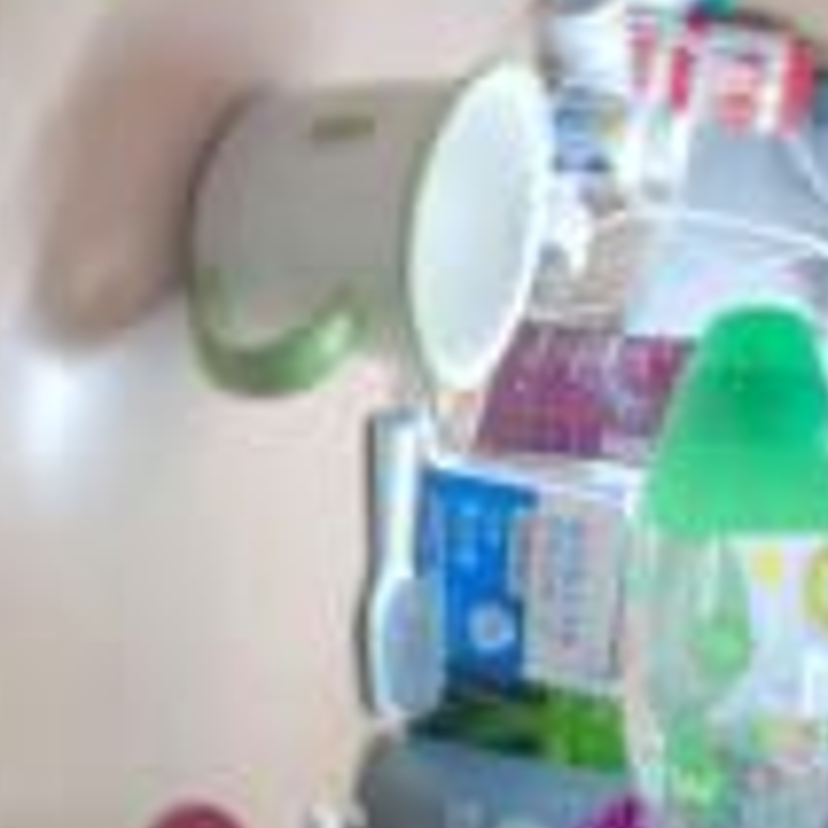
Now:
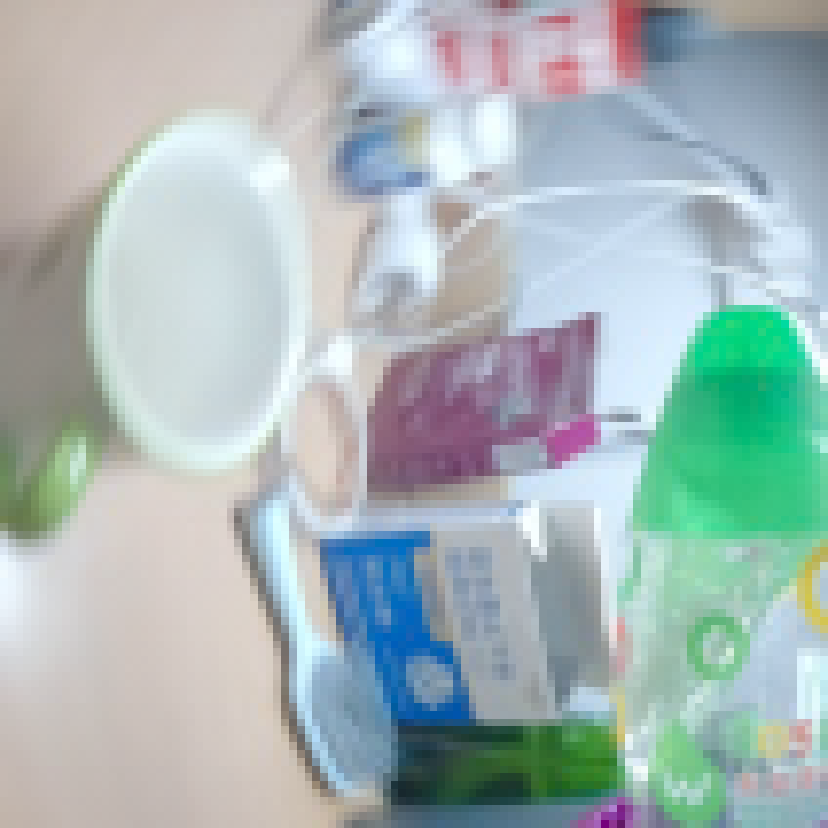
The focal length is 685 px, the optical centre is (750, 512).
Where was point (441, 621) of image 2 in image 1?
[521, 576]
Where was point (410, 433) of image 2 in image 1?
[514, 396]
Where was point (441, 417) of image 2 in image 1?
[550, 390]
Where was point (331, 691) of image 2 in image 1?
[404, 614]
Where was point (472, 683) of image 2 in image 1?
[532, 642]
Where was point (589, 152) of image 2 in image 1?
[729, 184]
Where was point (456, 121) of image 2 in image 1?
[645, 125]
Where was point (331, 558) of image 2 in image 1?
[431, 491]
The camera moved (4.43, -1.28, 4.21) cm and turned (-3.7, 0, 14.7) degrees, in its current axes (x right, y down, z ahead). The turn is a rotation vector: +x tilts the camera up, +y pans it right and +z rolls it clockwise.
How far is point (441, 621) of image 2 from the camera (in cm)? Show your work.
Same point in image 1: (521, 576)
Lens distortion: too large to triangulate
Estimated depth ≈ 33.6 cm
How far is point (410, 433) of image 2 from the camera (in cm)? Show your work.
Same point in image 1: (514, 396)
Lens distortion: too large to triangulate
Estimated depth ≈ 38.6 cm
